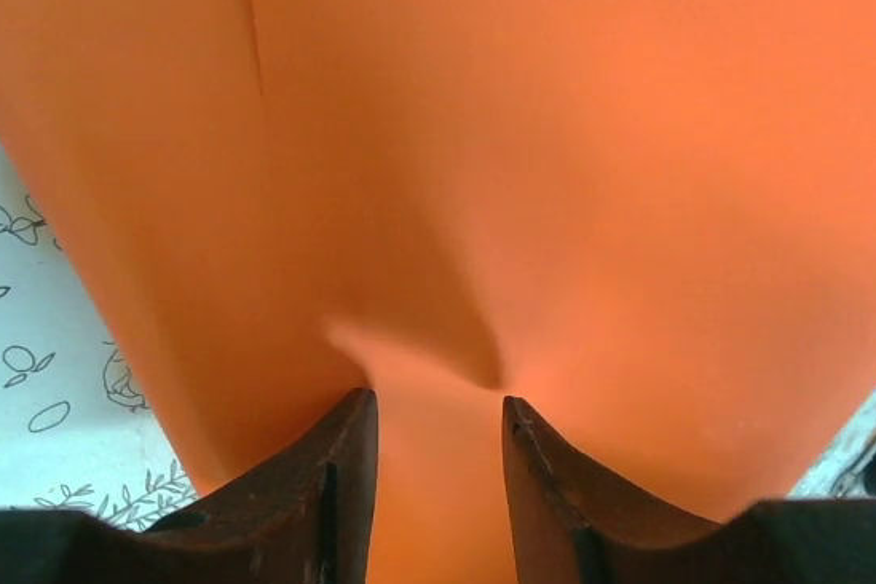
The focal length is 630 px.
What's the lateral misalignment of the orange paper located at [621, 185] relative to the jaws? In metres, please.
Estimate: 0.041 metres right.
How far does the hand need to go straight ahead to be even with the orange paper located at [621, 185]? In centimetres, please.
That'd be 3.5 centimetres.
